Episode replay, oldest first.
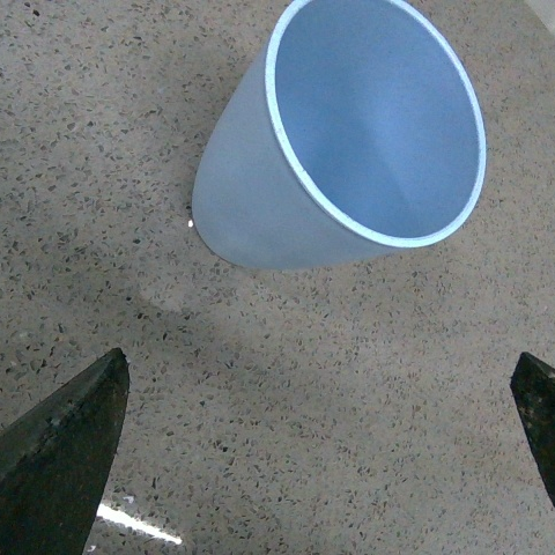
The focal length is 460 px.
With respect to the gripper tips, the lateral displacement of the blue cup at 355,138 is 22 millimetres right.
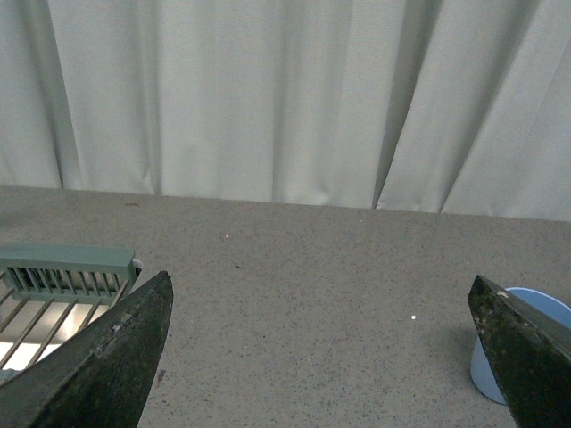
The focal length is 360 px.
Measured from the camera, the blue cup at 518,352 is 80 millimetres away.
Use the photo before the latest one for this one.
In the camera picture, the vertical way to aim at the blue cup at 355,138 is up.
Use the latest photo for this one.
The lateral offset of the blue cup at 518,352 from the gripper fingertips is 42 millimetres right.
